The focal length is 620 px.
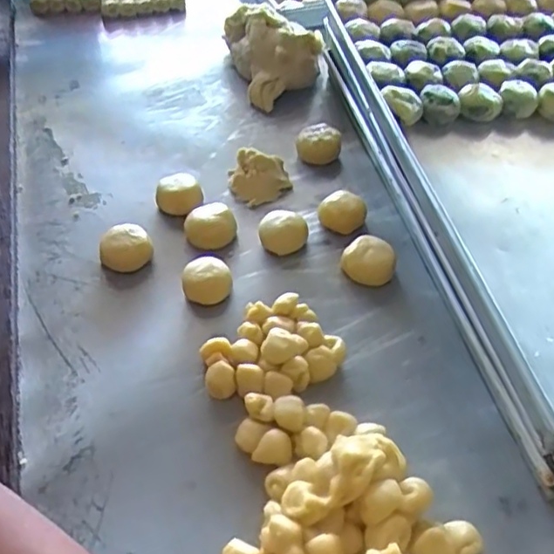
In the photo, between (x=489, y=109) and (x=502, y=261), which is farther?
(x=489, y=109)

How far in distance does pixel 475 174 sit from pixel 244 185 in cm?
19.1

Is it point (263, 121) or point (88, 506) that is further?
point (263, 121)

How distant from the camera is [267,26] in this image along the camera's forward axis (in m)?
0.621

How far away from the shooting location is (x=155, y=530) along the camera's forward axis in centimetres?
35.0

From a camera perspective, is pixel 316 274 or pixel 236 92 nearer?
pixel 316 274

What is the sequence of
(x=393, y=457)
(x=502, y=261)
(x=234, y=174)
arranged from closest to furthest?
1. (x=393, y=457)
2. (x=502, y=261)
3. (x=234, y=174)

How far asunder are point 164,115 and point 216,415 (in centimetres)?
34.0

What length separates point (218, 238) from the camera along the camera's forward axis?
1.635 ft

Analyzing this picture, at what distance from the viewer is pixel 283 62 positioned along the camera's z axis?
2.009ft

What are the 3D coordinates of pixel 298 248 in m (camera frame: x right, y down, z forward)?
(0.017, -0.023, 0.490)

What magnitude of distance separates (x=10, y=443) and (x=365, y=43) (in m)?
0.446

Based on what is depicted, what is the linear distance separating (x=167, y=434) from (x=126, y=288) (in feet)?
0.446

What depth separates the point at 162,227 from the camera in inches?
20.58

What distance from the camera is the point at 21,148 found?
22.59 inches

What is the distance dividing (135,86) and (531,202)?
0.416m

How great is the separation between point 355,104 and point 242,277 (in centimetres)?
21.3

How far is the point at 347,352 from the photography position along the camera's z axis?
1.412 ft

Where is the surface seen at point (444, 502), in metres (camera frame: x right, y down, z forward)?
(0.099, 0.133, 0.367)

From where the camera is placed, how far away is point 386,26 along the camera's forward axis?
0.598 m

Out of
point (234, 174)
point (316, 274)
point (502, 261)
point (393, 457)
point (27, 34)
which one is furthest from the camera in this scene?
point (27, 34)

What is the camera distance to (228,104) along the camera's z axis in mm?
632

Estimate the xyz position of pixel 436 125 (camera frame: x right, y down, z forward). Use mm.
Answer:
(139, -132, 536)
